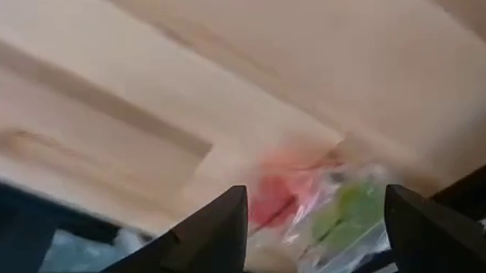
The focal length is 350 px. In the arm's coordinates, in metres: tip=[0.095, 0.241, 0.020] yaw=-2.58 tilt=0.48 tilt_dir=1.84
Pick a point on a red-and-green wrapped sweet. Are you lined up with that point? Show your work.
Red-and-green wrapped sweet: at (314, 210)
Spot straight below the gripper: (329, 131)
Gap right in the image: about -0.003 m
Gap up in the image: about -0.046 m
Image right, in the arm's axes = (cos(yaw), sin(yaw)) = (cos(-2.58), sin(-2.58)) = (-0.846, -0.533)
Image up, in the arm's axes = (-sin(yaw), cos(yaw)) = (0.533, -0.846)
Move = gap right * image right + gap up * image up = -0.003 * (-0.846, -0.533) + (-0.046) * (0.533, -0.846) = (-0.022, 0.041) m
New position = tip + move = (0.095, 0.241) + (-0.022, 0.041) = (0.073, 0.282) m
Distance to move = sqrt((-0.022)^2 + 0.041^2) = 0.047 m
Lined up (within 0.02 m)? 0.047 >= 0.02, so no
